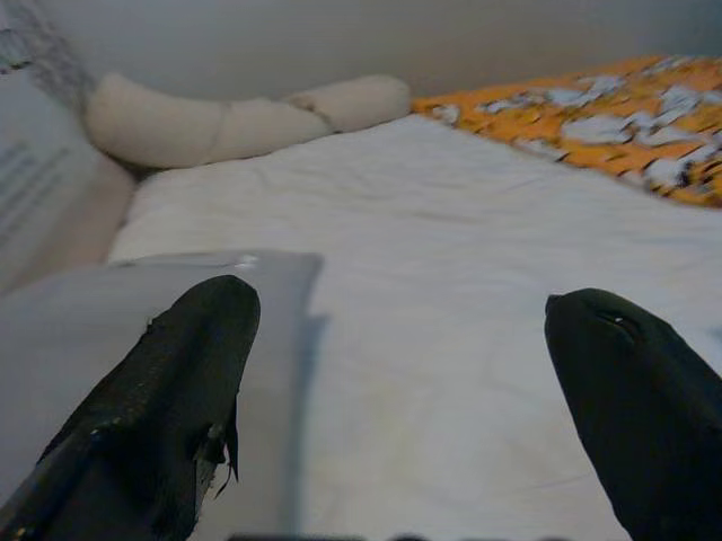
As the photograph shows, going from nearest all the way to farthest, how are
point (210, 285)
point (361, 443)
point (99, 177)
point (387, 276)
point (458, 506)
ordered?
point (210, 285)
point (458, 506)
point (361, 443)
point (387, 276)
point (99, 177)

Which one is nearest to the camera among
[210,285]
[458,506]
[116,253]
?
[210,285]

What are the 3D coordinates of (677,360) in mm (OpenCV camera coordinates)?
(47, 13, 69)

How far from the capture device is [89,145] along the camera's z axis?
0.90 m

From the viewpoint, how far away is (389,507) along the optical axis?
28.7cm

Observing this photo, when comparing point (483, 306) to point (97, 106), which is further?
point (97, 106)

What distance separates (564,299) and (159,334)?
0.254 feet

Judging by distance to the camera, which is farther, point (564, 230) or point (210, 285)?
point (564, 230)

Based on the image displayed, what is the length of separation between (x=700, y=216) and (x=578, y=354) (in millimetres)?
606

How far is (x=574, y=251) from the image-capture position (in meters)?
0.53

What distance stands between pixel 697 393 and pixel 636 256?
51.6 cm

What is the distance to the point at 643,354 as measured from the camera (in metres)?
0.07

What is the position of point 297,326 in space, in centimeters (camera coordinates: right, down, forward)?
(-4.7, 3.8, 32.7)

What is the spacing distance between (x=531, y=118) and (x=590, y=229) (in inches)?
19.58

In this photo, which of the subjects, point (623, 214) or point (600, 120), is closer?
point (623, 214)

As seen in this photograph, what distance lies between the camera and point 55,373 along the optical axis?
8.04 inches

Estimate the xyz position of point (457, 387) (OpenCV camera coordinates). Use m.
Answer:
(0.076, 0.092, 0.371)

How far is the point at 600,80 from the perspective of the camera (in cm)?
121.9

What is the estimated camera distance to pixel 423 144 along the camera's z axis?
958 millimetres

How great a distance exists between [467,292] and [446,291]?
0.02 m

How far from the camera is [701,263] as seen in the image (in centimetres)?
48.2

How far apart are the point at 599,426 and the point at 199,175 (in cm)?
100.7

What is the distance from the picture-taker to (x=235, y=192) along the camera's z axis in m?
0.86
